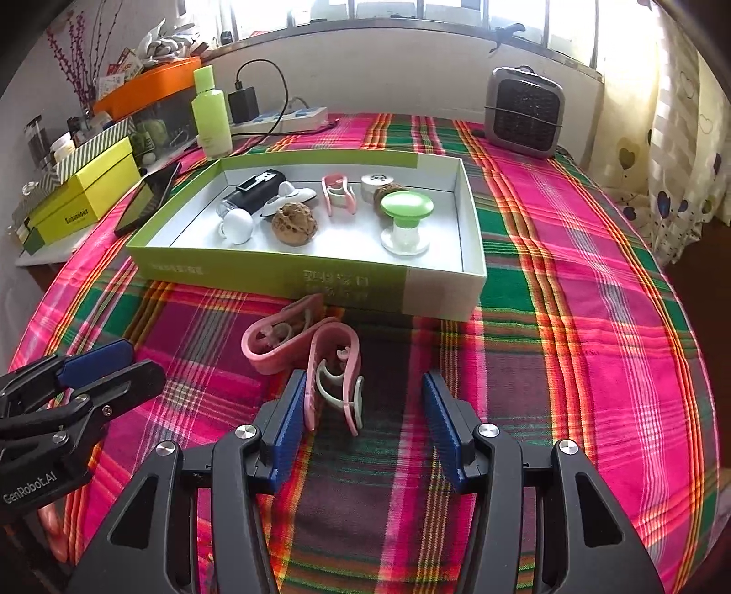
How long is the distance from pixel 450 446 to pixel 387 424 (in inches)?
1.69

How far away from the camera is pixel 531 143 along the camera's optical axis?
0.990ft

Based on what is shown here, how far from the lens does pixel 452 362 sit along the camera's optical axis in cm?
13.2

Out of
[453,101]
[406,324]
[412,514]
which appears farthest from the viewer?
[453,101]

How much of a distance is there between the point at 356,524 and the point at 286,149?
1.262ft

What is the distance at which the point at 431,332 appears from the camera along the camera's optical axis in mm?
142

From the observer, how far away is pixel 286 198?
190 mm

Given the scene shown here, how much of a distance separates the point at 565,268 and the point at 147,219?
1.347ft

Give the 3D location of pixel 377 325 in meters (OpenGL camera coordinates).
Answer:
(0.007, -0.009, -0.147)

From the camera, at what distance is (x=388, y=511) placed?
0.091 metres

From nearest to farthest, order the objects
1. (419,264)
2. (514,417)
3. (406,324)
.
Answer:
(514,417), (406,324), (419,264)

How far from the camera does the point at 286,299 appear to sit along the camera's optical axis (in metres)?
0.160

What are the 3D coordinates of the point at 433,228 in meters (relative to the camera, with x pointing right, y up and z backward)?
(0.051, 0.057, -0.195)

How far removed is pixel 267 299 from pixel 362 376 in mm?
74

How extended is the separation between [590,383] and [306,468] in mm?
153

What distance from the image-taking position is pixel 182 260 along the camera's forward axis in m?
0.149

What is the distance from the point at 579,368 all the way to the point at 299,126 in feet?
1.556

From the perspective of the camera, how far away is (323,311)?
0.148 meters

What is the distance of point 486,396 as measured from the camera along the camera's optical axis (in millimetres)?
120

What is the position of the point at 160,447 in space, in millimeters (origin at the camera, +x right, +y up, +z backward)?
(-61, -42, -61)

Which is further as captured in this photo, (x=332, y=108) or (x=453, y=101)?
(x=332, y=108)

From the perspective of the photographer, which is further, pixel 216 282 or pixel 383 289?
pixel 216 282

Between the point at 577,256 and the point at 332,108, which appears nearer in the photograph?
the point at 577,256
